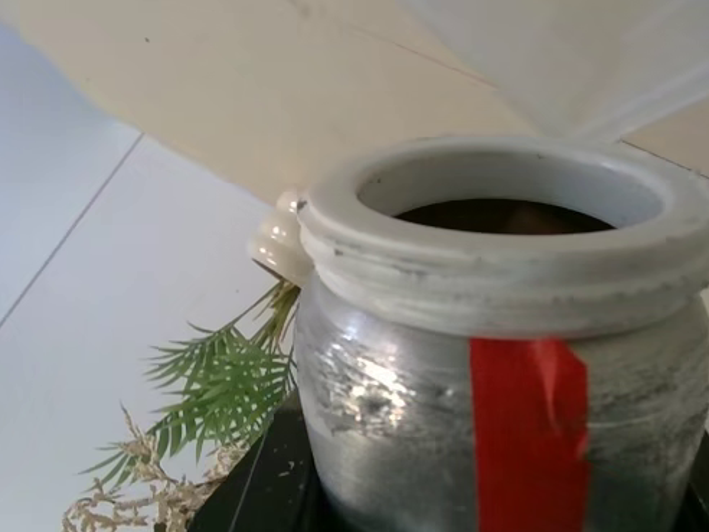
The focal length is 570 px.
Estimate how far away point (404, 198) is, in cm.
6.7
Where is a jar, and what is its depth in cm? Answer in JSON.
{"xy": [404, 297], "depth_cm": 5.3}
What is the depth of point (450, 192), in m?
0.069
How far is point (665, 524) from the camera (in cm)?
6.3
